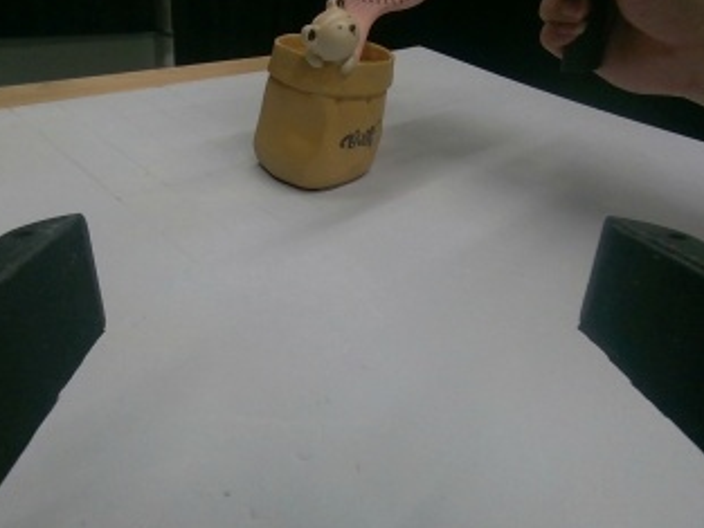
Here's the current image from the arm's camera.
Relative to the camera, point column 163, row 50 sits at a depth of 66.4 inches.
The range from the camera to point column 322, row 313 is 8.6 inches.
In camera coordinates, point column 34, row 201 has a depth of 9.6 inches.
The nearer to the camera, of point column 352, row 425 and point column 271, row 19, is point column 352, row 425.
Seen from the camera, point column 648, row 443 lies at a depth of 7.7 inches.
From the viewpoint of this photo, point column 671, row 479 is 7.2 inches away.
The straight-line distance between point column 648, row 443 and point column 322, row 313 is 5.4 inches.
As the crow flies, point column 163, row 50 to point column 671, row 479 is 74.5 inches.
